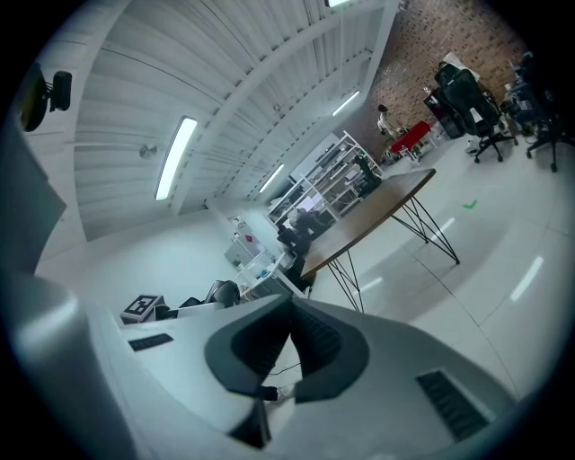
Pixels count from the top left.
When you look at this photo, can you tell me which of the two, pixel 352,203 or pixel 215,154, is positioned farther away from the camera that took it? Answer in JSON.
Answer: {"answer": "pixel 352,203"}
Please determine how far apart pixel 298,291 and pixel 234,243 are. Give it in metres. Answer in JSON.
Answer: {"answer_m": 1.31}
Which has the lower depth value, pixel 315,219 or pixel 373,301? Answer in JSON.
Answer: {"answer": "pixel 373,301"}
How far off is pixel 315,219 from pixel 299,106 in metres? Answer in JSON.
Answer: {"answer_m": 2.47}
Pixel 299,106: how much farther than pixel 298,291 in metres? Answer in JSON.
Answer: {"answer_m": 0.60}
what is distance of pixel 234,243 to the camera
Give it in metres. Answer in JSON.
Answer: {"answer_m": 2.20}
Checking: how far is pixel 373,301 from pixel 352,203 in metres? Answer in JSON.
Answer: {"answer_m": 3.11}
